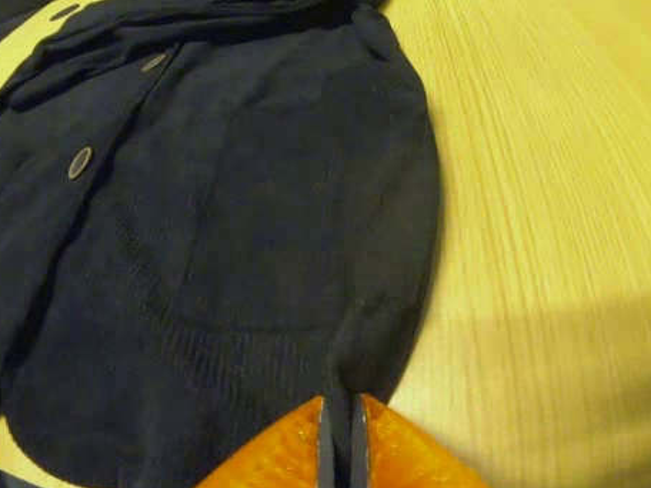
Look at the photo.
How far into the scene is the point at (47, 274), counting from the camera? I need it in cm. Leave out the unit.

20.1

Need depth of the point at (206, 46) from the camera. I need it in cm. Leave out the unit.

31.1

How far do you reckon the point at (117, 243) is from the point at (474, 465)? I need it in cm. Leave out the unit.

18.3

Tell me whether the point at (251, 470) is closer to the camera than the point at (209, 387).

yes

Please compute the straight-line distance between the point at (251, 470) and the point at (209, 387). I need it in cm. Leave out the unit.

6.1

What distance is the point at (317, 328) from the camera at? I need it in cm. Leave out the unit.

16.3

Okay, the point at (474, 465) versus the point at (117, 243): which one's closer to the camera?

point at (474, 465)

